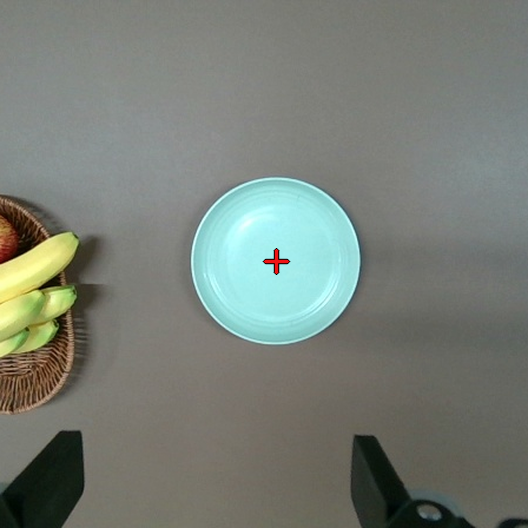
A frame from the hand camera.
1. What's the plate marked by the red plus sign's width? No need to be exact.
199 millimeters.
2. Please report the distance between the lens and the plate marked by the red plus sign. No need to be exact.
558 millimeters.
